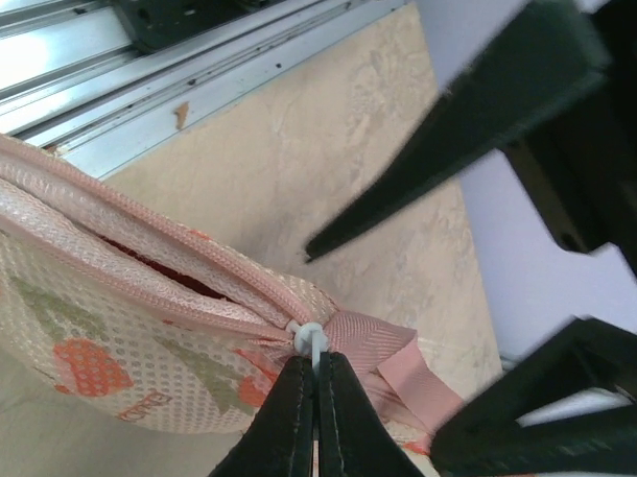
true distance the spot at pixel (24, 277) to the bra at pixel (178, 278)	0.052 m
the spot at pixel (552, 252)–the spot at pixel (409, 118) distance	0.325 m
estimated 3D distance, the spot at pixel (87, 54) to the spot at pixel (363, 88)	0.263 m
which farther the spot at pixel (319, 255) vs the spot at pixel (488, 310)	the spot at pixel (488, 310)
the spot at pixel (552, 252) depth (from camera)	0.618 m
